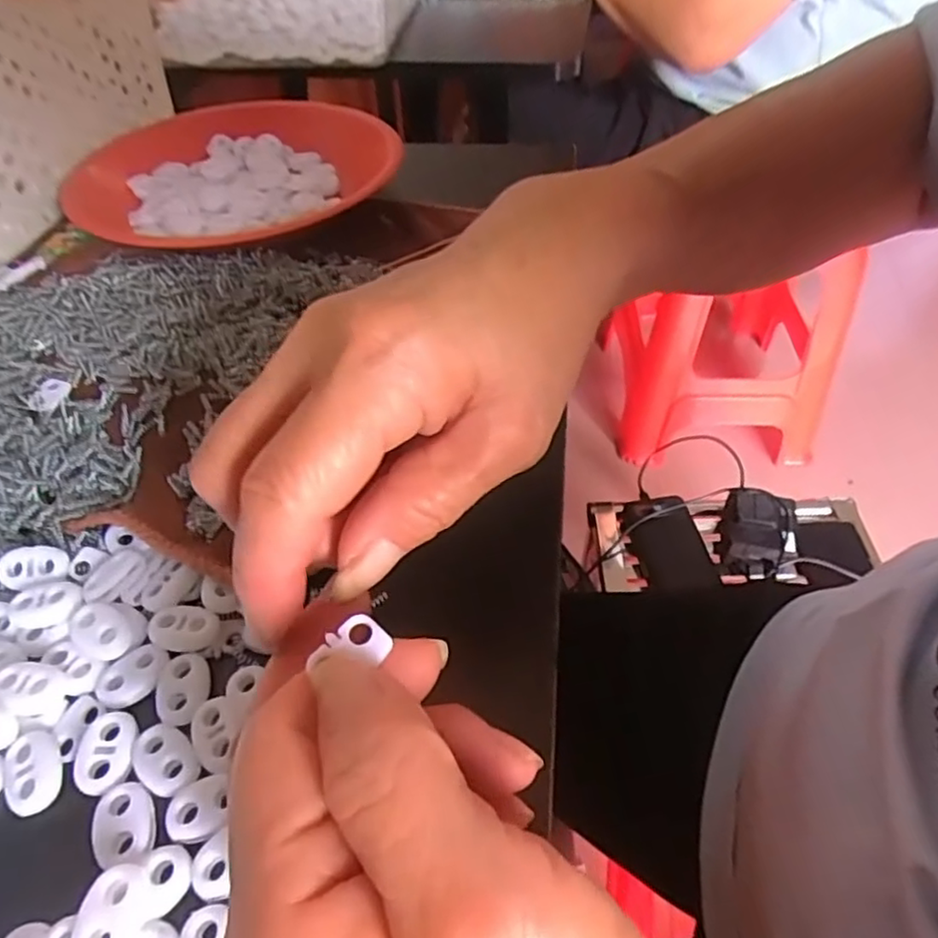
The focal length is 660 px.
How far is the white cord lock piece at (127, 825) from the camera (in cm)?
18.0
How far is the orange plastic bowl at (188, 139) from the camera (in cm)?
43.9
